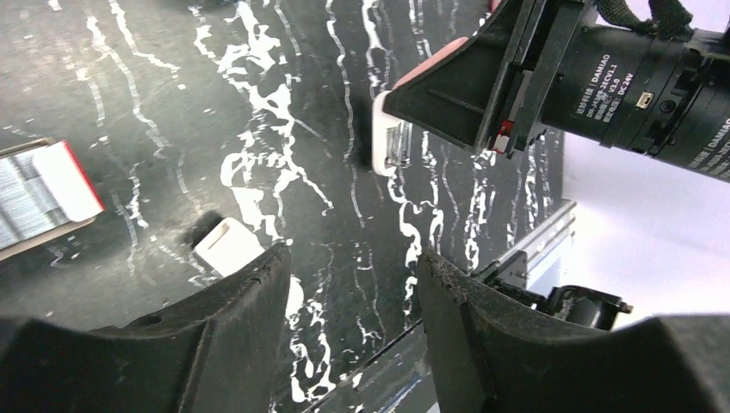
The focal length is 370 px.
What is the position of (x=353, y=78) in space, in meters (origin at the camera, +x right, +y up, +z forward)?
(-0.004, 0.099, 0.280)

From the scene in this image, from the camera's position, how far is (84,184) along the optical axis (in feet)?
0.552

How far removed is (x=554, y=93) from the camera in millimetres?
196

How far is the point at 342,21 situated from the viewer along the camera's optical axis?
0.265 metres

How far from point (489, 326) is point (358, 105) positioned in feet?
0.793

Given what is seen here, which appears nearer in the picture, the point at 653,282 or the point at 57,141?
the point at 57,141

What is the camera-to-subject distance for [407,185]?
343mm

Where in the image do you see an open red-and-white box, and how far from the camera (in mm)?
(70, 178), 164 mm

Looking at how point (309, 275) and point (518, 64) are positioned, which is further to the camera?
point (309, 275)

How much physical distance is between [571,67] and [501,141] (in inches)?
1.93

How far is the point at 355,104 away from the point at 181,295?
179 mm

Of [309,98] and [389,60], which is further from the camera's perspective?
[389,60]

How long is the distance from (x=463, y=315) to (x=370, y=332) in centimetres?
27.2

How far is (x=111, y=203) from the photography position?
0.188 metres

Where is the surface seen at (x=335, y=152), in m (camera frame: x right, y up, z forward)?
(-0.017, 0.043, 0.280)

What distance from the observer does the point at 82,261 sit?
0.602 feet

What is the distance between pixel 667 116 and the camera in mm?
173

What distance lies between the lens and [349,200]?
11.73 inches
